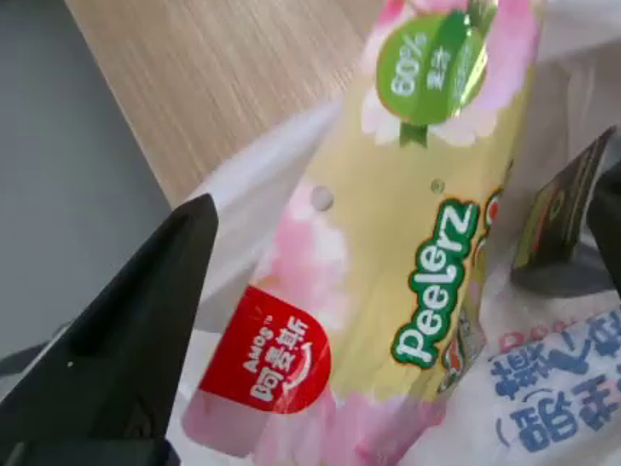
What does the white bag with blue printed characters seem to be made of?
Thin plastic
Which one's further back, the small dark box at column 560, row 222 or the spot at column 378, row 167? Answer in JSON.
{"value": "small dark box at column 560, row 222"}
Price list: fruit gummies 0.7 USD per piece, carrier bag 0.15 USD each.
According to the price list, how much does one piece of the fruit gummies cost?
One piece of the fruit gummies costs 0.7 USD.
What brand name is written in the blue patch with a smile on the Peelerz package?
The patch with the smile is red, not blue, and it reads Amos.
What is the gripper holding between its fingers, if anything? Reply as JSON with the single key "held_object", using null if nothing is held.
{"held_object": null}
